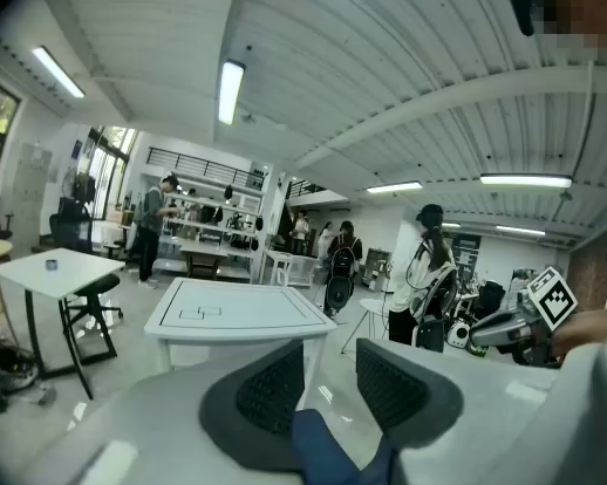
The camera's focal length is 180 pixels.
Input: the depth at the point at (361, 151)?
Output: Around 2.76 m
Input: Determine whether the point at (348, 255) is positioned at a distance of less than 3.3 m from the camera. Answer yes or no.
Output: Yes
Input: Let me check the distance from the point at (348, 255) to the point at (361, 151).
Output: Around 1.84 m
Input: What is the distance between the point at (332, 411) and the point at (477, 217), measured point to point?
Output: Around 5.10 m
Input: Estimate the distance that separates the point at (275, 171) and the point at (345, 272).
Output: Around 2.73 m
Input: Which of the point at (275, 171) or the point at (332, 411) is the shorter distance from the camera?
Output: The point at (332, 411)
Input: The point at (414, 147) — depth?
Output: Around 2.12 m
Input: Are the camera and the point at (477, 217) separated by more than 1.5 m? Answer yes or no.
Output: Yes
